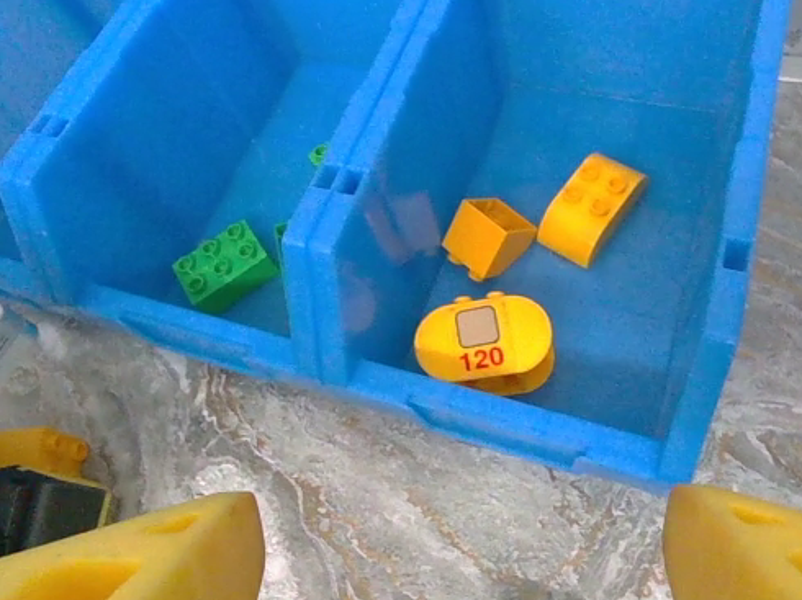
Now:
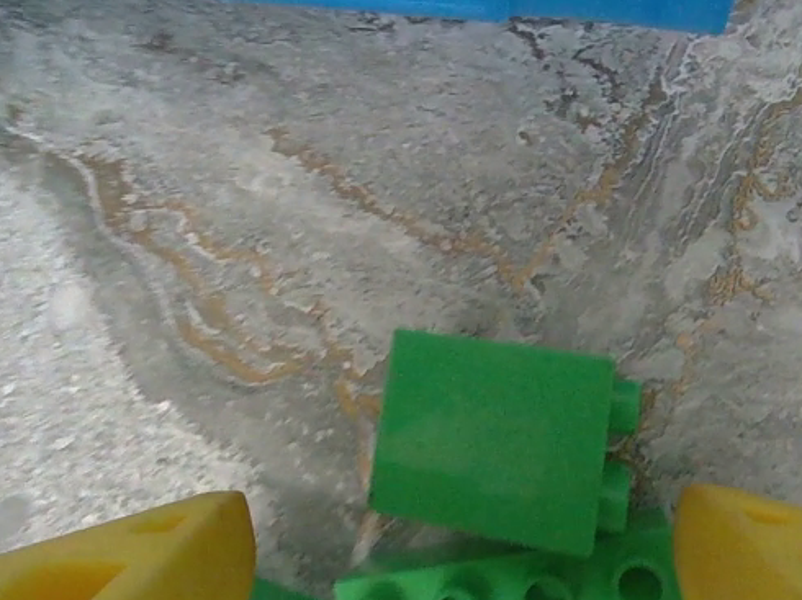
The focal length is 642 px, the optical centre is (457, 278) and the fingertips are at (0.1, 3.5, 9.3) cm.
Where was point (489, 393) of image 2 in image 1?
out of view
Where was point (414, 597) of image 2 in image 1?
out of view
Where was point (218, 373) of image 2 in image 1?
out of view
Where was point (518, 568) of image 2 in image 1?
out of view
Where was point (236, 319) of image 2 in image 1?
[374, 596]
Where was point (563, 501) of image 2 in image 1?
out of view
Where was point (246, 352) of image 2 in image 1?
out of view
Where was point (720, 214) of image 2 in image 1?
[634, 586]
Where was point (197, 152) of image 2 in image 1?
[364, 492]
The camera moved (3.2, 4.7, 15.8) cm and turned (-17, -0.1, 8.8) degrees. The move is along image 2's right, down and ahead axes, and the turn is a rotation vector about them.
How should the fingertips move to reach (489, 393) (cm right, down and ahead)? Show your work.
Match in image 1: out of view, so can't triangulate
Estimated depth ≈ 10.6 cm
Right of the camera = (x − centre x) × depth ÷ focal length = (489 − 457) × 10.6 ÷ 642 = 0.5 cm
Down from the camera = (y − centre y) × depth ÷ focal length = (393 − 278) × 10.6 ÷ 642 = 1.9 cm
Offset = (right, down, depth) − fingertips = (0.5, 1.9, 10.6) − (0.1, 3.5, 9.3) = (0.4, -1.6, 1.3) cm
Between the fingers? no
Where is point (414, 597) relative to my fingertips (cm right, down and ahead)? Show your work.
Match in image 1: out of view, so can't triangulate
Estimated depth ≈ 11.6 cm
Right of the camera = (x − centre x) × depth ÷ focal length = (414 − 457) × 11.6 ÷ 642 = -0.8 cm
Down from the camera = (y − centre y) × depth ÷ focal length = (597 − 278) × 11.6 ÷ 642 = 5.8 cm
Offset = (right, down, depth) − fingertips = (-0.8, 5.8, 11.6) − (0.1, 3.5, 9.3) = (-0.9, 2.3, 2.3) cm
Between the fingers? no
